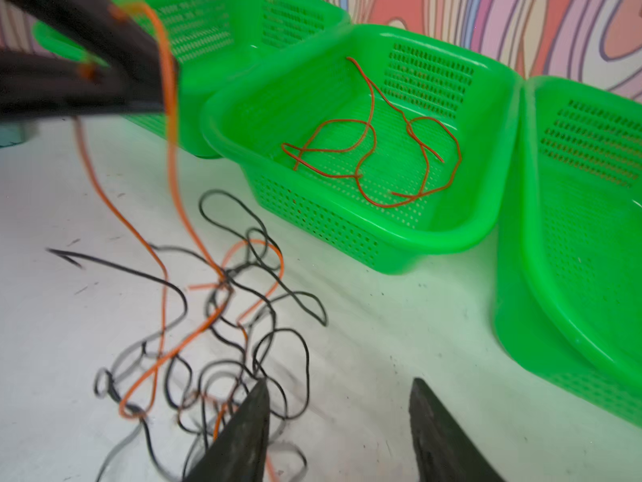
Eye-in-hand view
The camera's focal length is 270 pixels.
Along the approach vector, what's the offset from the TCP to the perforated green plastic basket @ (616,307)?
A: 5.8 inches
B: 8.5 inches
Answer:
A
Relative to my fingertips, how far to the side is the perforated green plastic basket @ (616,307)?
A: 11.2 inches to the left
B: 11.2 inches to the right
Answer:
B
